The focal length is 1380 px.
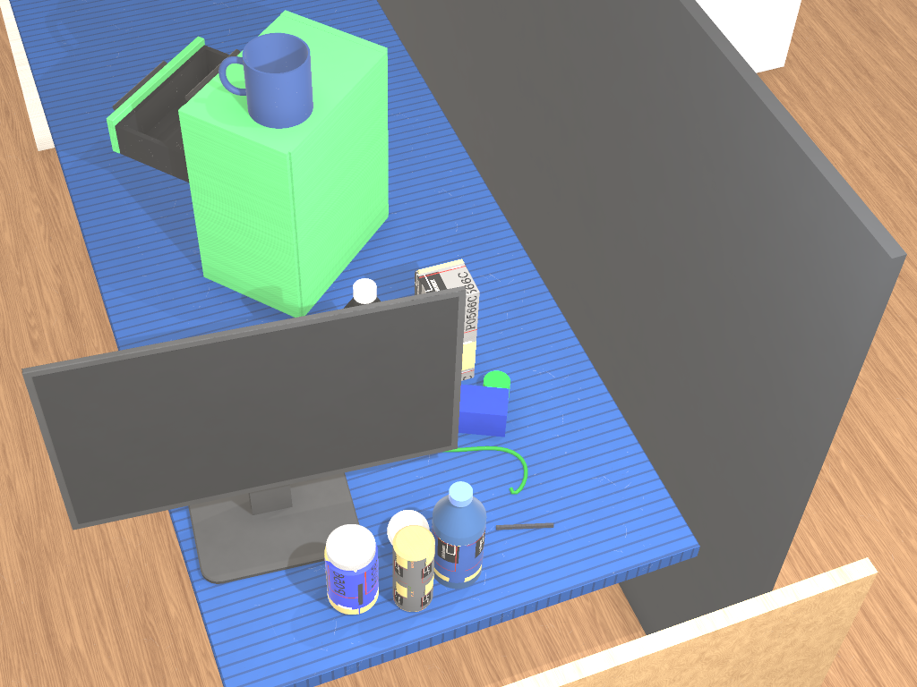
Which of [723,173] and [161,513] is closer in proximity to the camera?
[723,173]

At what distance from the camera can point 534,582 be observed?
1851 millimetres

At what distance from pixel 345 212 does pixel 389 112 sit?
403 millimetres

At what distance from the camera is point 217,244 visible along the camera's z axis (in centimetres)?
211.3

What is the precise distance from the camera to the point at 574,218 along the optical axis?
7.824 feet

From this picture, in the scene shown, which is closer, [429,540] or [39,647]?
[429,540]

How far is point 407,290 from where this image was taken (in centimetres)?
218.9

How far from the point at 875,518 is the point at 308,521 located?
1.383 meters

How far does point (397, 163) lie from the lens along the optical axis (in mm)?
2382

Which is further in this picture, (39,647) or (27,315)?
(27,315)

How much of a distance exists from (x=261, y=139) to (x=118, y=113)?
302 millimetres

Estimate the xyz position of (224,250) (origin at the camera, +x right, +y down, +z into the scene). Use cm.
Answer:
(-35.8, -14.2, 211.5)

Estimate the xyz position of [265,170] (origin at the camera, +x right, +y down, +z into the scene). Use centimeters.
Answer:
(-26.9, -24.2, 193.0)

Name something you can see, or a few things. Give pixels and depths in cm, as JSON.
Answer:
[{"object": "monitor", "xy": [254, 425], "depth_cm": 173.0}, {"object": "block", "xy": [483, 411], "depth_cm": 197.3}]

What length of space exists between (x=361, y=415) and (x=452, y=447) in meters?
0.169

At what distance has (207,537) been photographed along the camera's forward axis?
186.8 centimetres

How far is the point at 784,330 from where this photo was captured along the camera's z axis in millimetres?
1798

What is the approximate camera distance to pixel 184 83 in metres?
2.185
